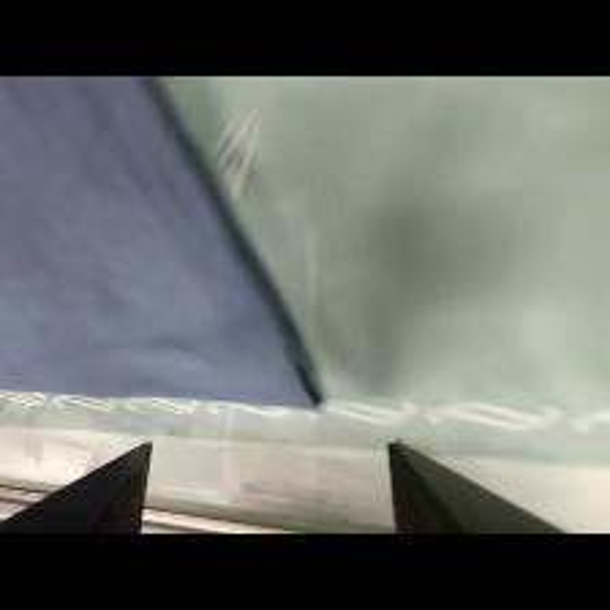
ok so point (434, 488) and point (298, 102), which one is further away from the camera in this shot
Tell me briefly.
Point (434, 488) sits farther back.
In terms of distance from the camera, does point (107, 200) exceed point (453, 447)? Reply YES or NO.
NO
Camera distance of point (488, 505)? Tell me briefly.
It's roughly 0.146 m from the lens.
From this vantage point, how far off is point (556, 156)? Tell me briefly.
Roughly 0.122 m from the viewpoint.
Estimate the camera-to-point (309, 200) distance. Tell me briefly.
0.149 m from the camera.
